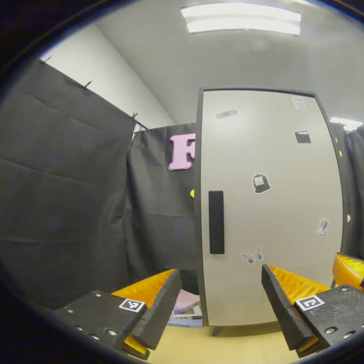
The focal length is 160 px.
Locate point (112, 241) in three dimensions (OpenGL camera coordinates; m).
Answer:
(-0.469, -0.420, -0.924)

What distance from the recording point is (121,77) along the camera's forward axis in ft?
5.08

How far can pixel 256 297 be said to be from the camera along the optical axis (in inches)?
10.76

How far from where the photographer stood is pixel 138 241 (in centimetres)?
98.1

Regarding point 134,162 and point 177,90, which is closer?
point 134,162

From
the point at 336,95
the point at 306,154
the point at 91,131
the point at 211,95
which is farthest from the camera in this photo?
the point at 336,95

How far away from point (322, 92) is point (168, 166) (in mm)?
2414

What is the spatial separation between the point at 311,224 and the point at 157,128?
135.4 centimetres

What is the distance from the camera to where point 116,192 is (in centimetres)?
108.5

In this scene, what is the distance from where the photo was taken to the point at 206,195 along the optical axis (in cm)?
36.6

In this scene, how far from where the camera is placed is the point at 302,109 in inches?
13.56

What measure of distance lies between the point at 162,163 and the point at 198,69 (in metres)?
1.67

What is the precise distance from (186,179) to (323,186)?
0.87 metres

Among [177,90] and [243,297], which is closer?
[243,297]

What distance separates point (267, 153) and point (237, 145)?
0.08 m

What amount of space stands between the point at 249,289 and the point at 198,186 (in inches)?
12.65

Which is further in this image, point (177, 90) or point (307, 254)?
point (177, 90)

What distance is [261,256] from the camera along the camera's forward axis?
29.7 cm

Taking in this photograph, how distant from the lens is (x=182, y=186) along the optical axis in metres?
1.08

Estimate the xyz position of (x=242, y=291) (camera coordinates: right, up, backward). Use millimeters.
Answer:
(129, -307, -289)

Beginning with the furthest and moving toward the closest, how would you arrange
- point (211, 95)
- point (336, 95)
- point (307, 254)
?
1. point (336, 95)
2. point (211, 95)
3. point (307, 254)

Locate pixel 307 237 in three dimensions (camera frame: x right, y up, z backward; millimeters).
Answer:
(286, -152, -273)

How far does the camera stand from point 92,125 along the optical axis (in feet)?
3.03
